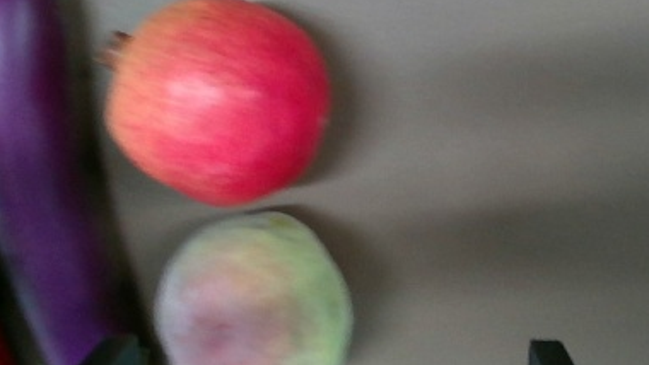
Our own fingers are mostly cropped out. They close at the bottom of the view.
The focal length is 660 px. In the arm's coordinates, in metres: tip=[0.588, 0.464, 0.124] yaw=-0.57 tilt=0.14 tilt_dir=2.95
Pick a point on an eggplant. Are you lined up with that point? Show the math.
Eggplant: at (21, 116)
Going straight down, the gripper lands at: (392, 205)
Offset right in the image ≈ -0.144 m
Offset up in the image ≈ 0.043 m
Image right, in the arm's axes = (cos(yaw), sin(yaw)) = (cos(-0.57), sin(-0.57)) = (0.842, -0.540)
Image up, in the arm's axes = (-sin(yaw), cos(yaw)) = (0.540, 0.842)
Move = offset right × image right + offset up × image up = -0.144 × (0.842, -0.540) + 0.043 × (0.540, 0.842) = (-0.098, 0.114) m
Target = tip + move = (0.588, 0.464) + (-0.098, 0.114) = (0.490, 0.578) m
Length of the move = √((-0.098)² + 0.114²) = 0.150 m
Lined up (within 0.02 m)? 0.150 ≥ 0.02, so no
